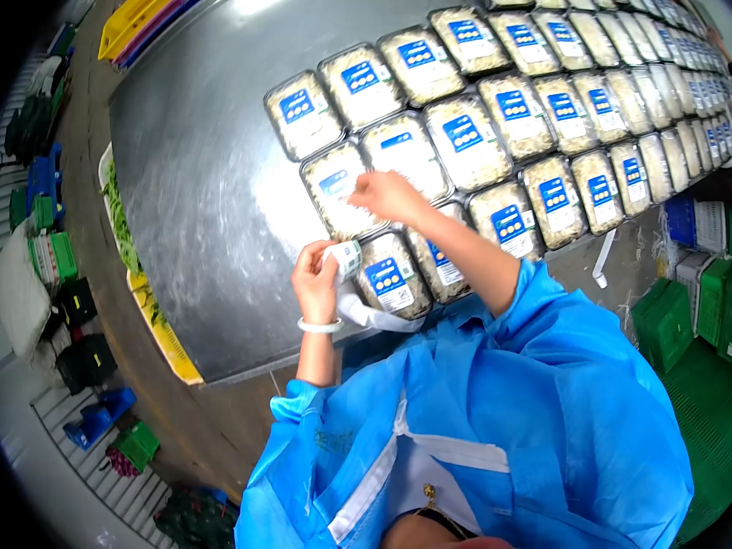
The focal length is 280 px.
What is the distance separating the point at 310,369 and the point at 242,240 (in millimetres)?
363

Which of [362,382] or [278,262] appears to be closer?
[362,382]

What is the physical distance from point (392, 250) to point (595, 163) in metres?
0.488

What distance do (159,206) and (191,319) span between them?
32.5 cm

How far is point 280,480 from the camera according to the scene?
0.206 metres

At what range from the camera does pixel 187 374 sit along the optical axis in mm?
1012

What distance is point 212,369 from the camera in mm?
706

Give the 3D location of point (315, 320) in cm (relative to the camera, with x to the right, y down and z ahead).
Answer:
(-7.3, 6.5, 39.9)

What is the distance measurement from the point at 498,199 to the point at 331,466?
490mm

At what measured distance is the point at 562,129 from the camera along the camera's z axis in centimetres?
39.7

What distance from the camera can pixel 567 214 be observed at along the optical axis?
447 millimetres

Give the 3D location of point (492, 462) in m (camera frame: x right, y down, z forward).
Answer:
(0.070, 0.109, 0.123)

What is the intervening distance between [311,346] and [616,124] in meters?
0.769

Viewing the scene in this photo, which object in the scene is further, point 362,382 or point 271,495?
point 362,382

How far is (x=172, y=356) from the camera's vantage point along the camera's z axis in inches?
39.18

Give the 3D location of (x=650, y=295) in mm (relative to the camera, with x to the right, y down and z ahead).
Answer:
(1781, 132, 1075)

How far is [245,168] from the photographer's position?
56.0cm

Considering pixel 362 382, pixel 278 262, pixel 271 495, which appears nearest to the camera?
pixel 271 495

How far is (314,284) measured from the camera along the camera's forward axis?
401 millimetres

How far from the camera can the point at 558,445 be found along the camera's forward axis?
13.3 centimetres

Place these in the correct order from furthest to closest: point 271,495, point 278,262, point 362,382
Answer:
1. point 278,262
2. point 362,382
3. point 271,495

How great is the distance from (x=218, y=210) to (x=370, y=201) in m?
0.424
